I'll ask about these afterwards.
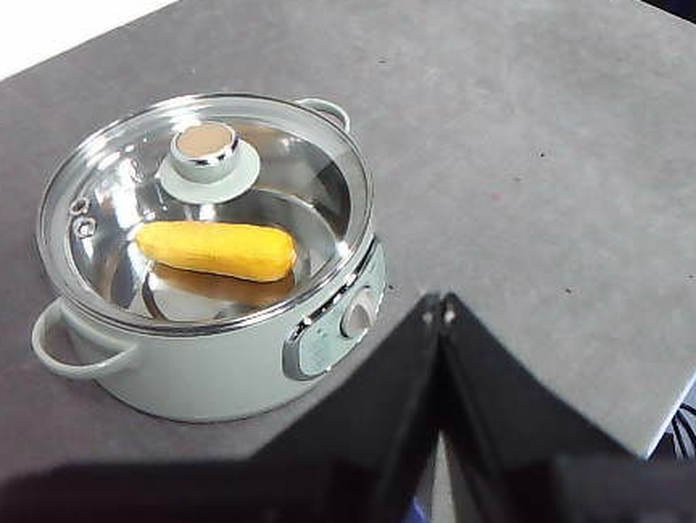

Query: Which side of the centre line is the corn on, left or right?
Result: Left
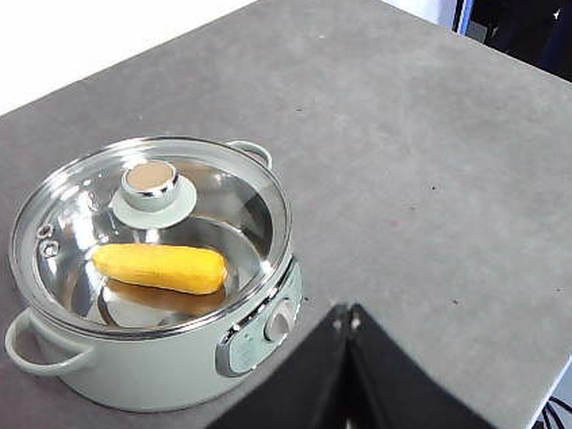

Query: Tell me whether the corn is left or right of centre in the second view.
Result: Left
